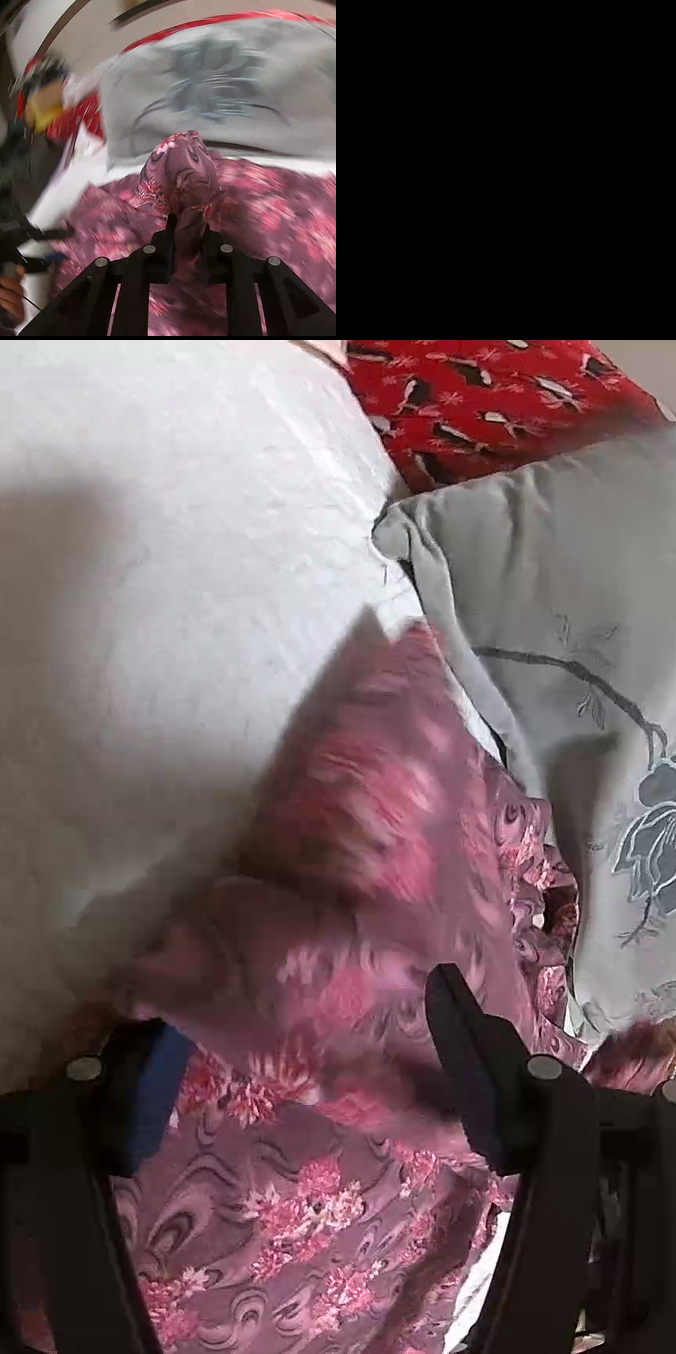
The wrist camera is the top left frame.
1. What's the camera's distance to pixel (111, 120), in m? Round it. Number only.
0.32
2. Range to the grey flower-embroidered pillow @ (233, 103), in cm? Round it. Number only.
21
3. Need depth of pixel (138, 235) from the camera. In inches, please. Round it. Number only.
7
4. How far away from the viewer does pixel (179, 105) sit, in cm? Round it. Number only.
25
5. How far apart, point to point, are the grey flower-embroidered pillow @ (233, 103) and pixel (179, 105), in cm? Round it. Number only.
9
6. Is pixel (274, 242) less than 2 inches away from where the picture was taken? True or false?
False.
